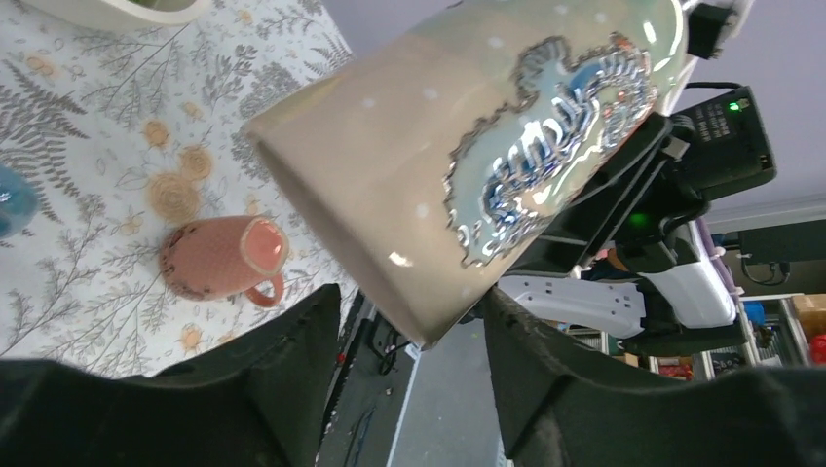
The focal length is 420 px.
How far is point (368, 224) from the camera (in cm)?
9.4
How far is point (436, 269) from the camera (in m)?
0.103
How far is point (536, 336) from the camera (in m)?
0.094
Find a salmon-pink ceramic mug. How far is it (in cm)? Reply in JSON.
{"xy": [225, 252], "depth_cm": 30.4}
